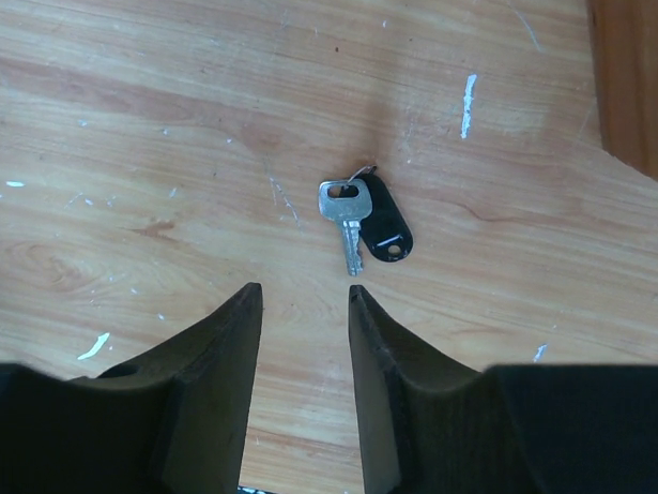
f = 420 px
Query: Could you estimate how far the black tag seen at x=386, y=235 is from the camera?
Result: 19.9 centimeters
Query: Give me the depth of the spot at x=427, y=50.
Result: 16.5 centimeters
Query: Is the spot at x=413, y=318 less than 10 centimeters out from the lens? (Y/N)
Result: N
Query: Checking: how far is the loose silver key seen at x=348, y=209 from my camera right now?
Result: 19.3 centimeters
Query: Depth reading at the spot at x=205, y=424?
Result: 7.8 centimeters
